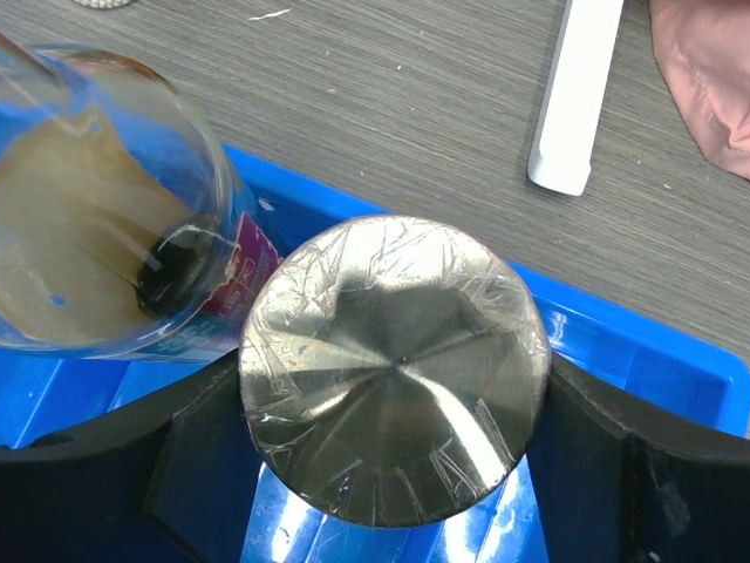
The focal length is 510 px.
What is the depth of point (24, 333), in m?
0.094
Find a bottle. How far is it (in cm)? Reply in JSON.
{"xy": [96, 255], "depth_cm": 9.4}
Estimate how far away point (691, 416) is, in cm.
20.8
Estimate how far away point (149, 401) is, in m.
0.095
